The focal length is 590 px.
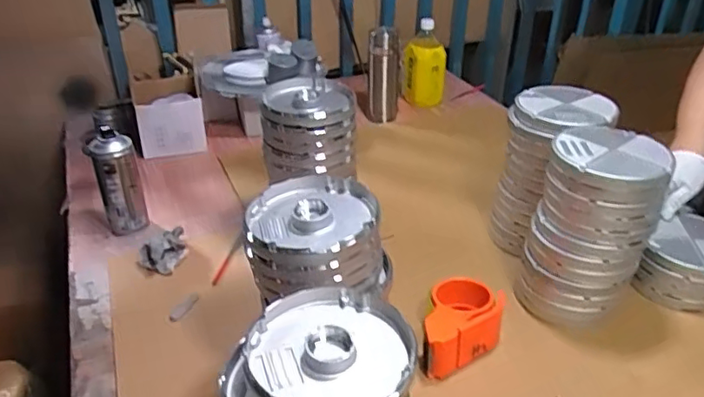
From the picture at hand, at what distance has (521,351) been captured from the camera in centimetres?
73.2

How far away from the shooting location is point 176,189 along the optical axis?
3.480ft

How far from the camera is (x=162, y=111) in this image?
1.091 metres

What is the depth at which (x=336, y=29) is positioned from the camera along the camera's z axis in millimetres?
1526

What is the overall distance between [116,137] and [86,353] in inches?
12.45

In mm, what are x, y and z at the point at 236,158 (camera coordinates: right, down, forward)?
(-228, -80, 1162)

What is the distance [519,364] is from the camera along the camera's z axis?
2.330 ft

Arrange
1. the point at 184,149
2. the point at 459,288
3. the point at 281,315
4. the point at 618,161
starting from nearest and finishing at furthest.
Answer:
1. the point at 281,315
2. the point at 618,161
3. the point at 459,288
4. the point at 184,149

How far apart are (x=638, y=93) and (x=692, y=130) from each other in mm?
745

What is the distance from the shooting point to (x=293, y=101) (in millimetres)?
851

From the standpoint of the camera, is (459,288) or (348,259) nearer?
(348,259)

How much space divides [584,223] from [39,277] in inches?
46.36

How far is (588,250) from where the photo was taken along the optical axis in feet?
2.324

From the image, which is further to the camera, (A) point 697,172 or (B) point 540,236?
(A) point 697,172

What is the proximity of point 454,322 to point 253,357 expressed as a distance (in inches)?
11.23

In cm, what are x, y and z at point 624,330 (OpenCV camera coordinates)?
(35.2, 17.0, 75.6)

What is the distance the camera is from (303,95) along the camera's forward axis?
0.855m

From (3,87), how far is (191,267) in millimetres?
631

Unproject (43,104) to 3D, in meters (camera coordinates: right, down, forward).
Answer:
(-0.635, -0.192, 1.204)

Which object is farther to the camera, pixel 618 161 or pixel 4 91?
pixel 4 91

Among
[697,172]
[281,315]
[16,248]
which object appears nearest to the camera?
[281,315]

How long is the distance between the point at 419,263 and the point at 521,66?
104.7cm

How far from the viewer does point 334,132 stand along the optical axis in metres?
0.802
